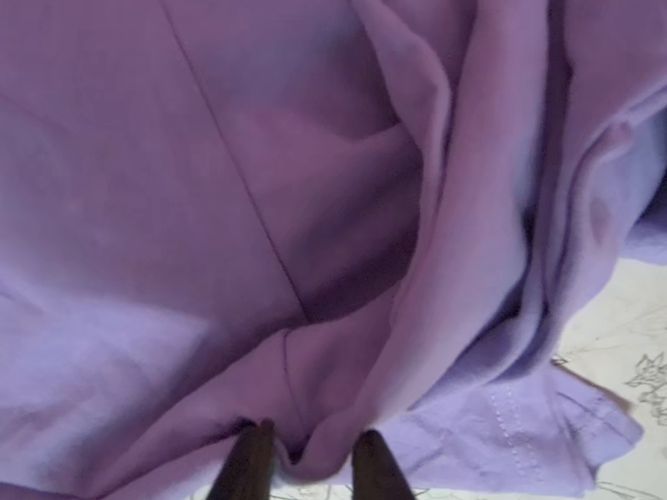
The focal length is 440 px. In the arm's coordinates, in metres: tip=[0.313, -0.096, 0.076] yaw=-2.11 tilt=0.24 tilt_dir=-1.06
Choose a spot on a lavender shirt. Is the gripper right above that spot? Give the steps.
Lavender shirt: at (162, 173)
Going straight down, the gripper lands at: (314, 451)
Gap right in the picture ≈ -0.033 m
Gap up in the picture ≈ 0.053 m
Picture right, in the arm's axes = (cos(yaw), sin(yaw)) = (cos(-2.11), sin(-2.11)) = (-0.513, -0.858)
Picture up, in the arm's axes = (-sin(yaw), cos(yaw)) = (0.858, -0.513)
Move = gap right × picture right + gap up × picture up = -0.033 × (-0.513, -0.858) + 0.053 × (0.858, -0.513) = (0.062, 0.001) m
Goal = tip + move = (0.313, -0.096) + (0.062, 0.001) = (0.375, -0.095) m
Distance to move = √(0.062² + 0.001²) = 0.062 m
Lined up (within 0.02 m)? 0.062 ≥ 0.02, so no
